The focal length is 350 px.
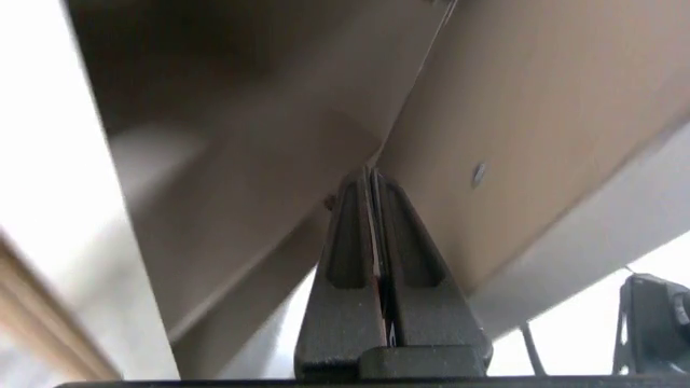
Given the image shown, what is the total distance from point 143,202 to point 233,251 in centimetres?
10.7

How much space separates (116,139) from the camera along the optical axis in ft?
1.306

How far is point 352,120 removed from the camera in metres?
0.551

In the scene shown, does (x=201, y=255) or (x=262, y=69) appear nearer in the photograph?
(x=201, y=255)

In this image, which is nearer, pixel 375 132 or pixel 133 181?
pixel 133 181

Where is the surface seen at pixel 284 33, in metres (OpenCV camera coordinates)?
(-0.092, -0.247, 0.517)

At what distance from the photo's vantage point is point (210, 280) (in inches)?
13.31

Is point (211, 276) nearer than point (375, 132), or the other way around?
point (211, 276)

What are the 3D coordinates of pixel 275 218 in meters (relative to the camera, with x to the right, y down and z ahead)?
(-0.082, 0.022, 0.408)

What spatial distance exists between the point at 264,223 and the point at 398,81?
0.259m

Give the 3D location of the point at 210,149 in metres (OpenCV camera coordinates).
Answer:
(-0.170, -0.063, 0.437)

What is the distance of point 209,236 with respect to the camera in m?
0.365

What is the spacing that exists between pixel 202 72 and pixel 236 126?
0.388ft

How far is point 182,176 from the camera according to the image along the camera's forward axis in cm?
40.0

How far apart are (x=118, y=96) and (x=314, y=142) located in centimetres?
25.7

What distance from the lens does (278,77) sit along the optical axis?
21.93 inches

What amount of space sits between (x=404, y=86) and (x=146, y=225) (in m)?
0.354

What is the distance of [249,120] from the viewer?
49.3 centimetres

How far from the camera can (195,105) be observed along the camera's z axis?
1.560 ft

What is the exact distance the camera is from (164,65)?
500mm

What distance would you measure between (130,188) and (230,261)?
13.3 centimetres
